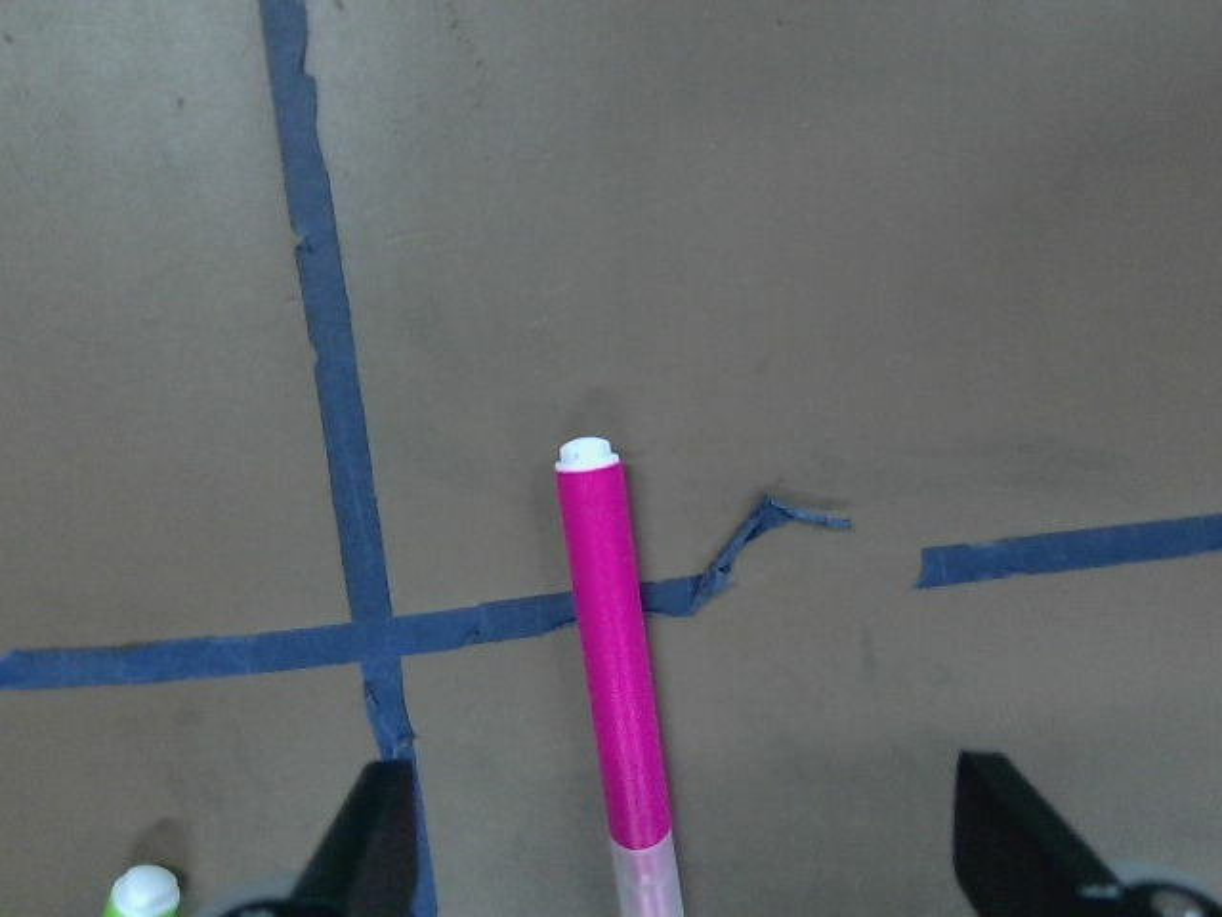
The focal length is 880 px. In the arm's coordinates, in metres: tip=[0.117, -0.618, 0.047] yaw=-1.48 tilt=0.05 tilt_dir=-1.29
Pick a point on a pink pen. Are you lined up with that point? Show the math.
Pink pen: at (592, 488)
Spot straight below the gripper: (654, 684)
Offset right in the image ≈ -0.014 m
Offset up in the image ≈ 0.048 m
Image right, in the arm's axes = (cos(yaw), sin(yaw)) = (cos(-1.48), sin(-1.48)) = (0.091, -0.996)
Image up, in the arm's axes = (-sin(yaw), cos(yaw)) = (0.996, 0.091)
Move = offset right * image right + offset up * image up = -0.014 * (0.091, -0.996) + 0.048 * (0.996, 0.091) = (0.047, 0.018) m
Goal = tip + move = (0.117, -0.618) + (0.047, 0.018) = (0.164, -0.600) m
Length of the move = sqrt(0.047^2 + 0.018^2) = 0.050 m
Lined up (within 0.02 m)? 0.050 >= 0.02, so no
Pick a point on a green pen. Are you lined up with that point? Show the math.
Green pen: at (146, 889)
Spot straight below the gripper: (654, 684)
Offset right in the image ≈ -0.123 m
Offset up in the image ≈ -0.045 m
Image right, in the arm's axes = (cos(yaw), sin(yaw)) = (cos(-1.48), sin(-1.48)) = (0.091, -0.996)
Image up, in the arm's axes = (-sin(yaw), cos(yaw)) = (0.996, 0.091)
Move = offset right * image right + offset up * image up = -0.123 * (0.091, -0.996) + (-0.045) * (0.996, 0.091) = (-0.056, 0.118) m
Goal = tip + move = (0.117, -0.618) + (-0.056, 0.118) = (0.061, -0.500) m
Length of the move = sqrt((-0.056)^2 + 0.118^2) = 0.131 m
Lined up (within 0.02 m)? 0.131 >= 0.02, so no
